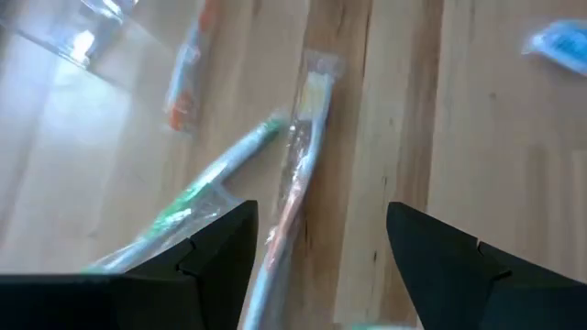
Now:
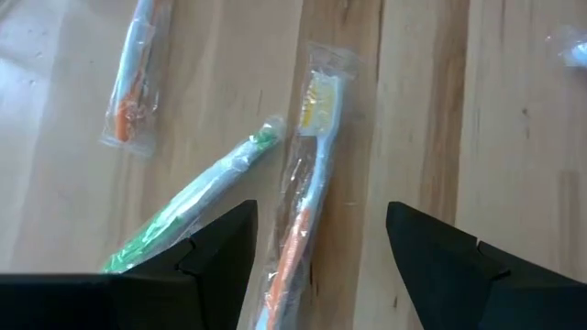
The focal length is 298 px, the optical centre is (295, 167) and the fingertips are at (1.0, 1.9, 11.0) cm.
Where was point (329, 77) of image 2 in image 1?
[320, 75]
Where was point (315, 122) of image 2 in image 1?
[310, 109]
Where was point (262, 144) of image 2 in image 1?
[270, 128]
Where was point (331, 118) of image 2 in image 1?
[322, 107]
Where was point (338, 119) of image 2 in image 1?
[328, 108]
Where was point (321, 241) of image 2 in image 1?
[315, 201]
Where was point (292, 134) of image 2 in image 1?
[292, 121]
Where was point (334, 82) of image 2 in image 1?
[323, 79]
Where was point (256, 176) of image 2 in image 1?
[265, 154]
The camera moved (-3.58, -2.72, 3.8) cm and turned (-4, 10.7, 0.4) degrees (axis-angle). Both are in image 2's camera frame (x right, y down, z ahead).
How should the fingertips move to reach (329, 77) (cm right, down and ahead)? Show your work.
Match in image 1: (320, 75)
Lens distortion: small
Without the rotation = (320, 75) rotated by (4, -10.7, -0.4) degrees = (263, 51)
Parallax in x = 263 - 329 = -66 px
Pixels from centre = 263 - 295 = -32 px
Depth = (focal length × move right - pixels from centre × move ahead) / parallax = (298 × (-3.58) - (-32) × 3.8) / (-66) = (-1066.84 - (-121.6)) / (-66) = -945.24 / (-66) = 14.3 cm
Right of the camera = (x - centre x) × depth / focal length = (329 - 295) × 14.3 / 298 = 1.6 cm
Down from the camera = (y - centre y) × depth / focal length = (77 - 167) × 14.3 / 298 = -4.3 cm
From the fingertips = (right, down, depth) - fingertips = (1.6, -4.3, 14.3) - (1.0, 1.9, 11.0) = (0.6, -6.2, 3.3) cm
If I closed now, would that point be between the fingertips? no
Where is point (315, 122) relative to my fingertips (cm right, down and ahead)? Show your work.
Match in image 1: (310, 109)
Lens distortion: small
Without the rotation = (310, 109) rotated by (4, -10.7, -0.4) degrees = (253, 87)
Parallax in x = 253 - 315 = -62 px
Pixels from centre = 253 - 295 = -42 px
Depth = (focal length × move right - pixels from centre × move ahead) / parallax = (298 × (-3.58) - (-42) × 3.8) / (-62) = (-1066.84 - (-159.6)) / (-62) = -907.24 / (-62) = 14.6 cm
Right of the camera = (x - centre x) × depth / focal length = (315 - 295) × 14.6 / 298 = 1.0 cm
Down from the camera = (y - centre y) × depth / focal length = (122 - 167) × 14.6 / 298 = -2.2 cm
From the fingertips = (right, down, depth) - fingertips = (1.0, -2.2, 14.6) - (1.0, 1.9, 11.0) = (0.0, -4.1, 3.6) cm
If I closed now, would that point be between the fingertips? no
